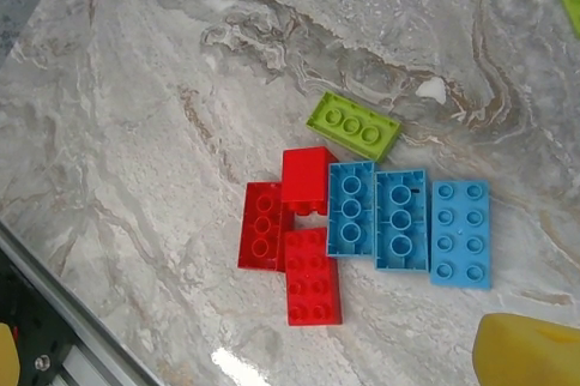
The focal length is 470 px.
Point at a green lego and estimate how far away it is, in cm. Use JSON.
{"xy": [343, 121], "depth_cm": 34.1}
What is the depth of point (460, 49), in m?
0.328
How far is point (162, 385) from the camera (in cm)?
36.4
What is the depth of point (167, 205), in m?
0.413
